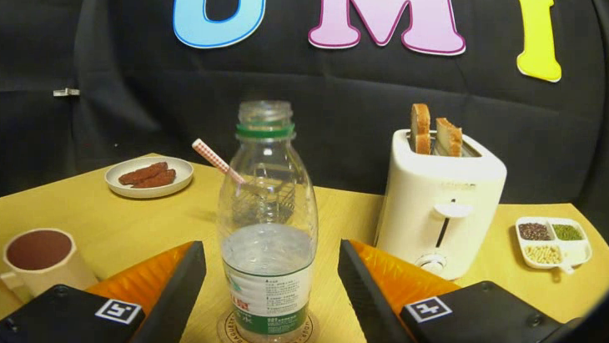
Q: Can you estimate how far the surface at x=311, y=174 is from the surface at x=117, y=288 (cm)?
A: 55.6 cm.
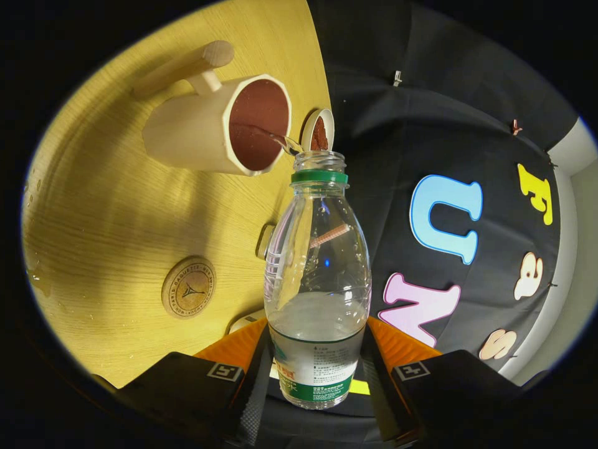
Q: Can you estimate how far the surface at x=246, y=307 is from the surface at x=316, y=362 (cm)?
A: 28.7 cm.
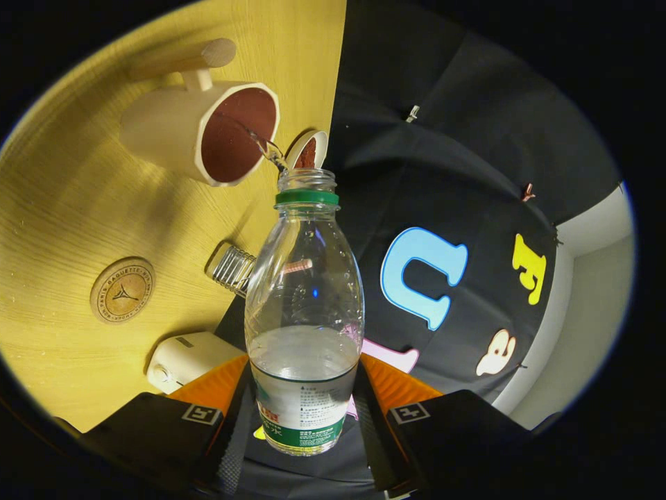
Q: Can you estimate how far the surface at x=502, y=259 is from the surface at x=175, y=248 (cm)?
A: 103.7 cm.
